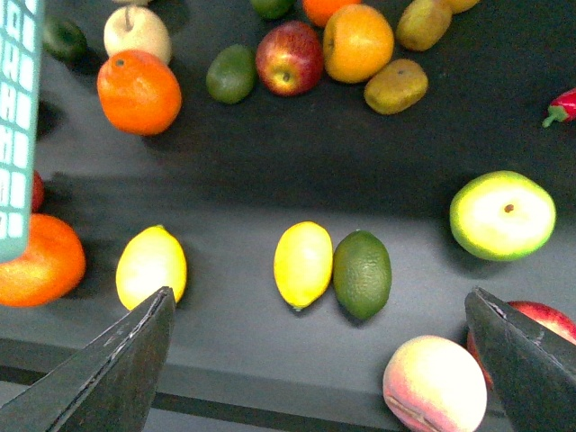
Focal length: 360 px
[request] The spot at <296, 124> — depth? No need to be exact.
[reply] 43 centimetres
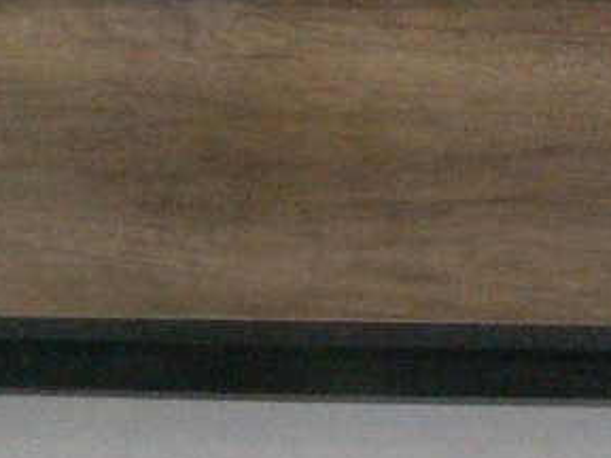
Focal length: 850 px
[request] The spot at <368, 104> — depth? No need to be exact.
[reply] 85 centimetres
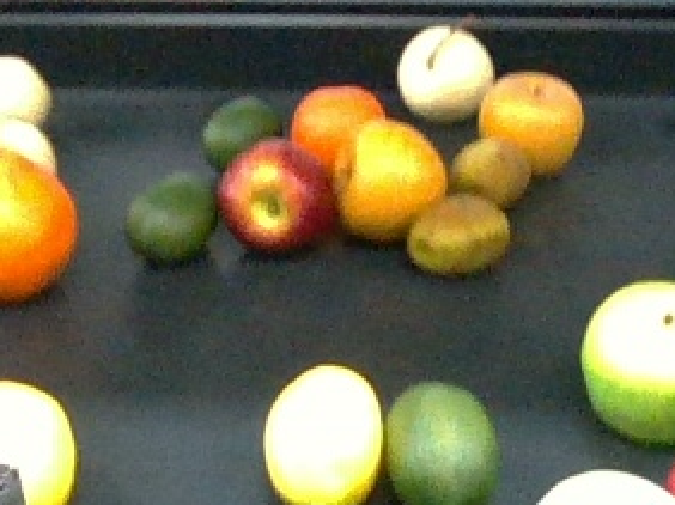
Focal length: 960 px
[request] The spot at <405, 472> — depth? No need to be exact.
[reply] 45 centimetres
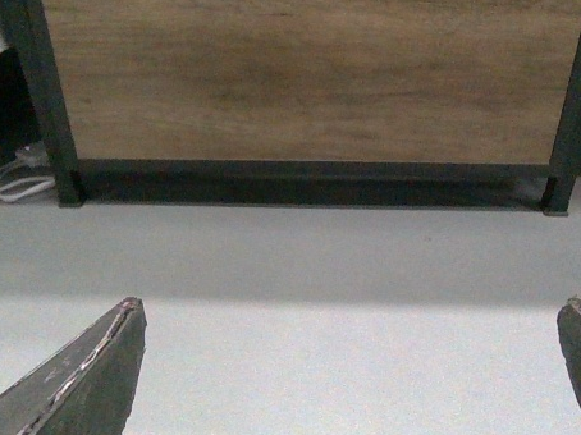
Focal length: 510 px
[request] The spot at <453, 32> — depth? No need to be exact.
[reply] 87 centimetres
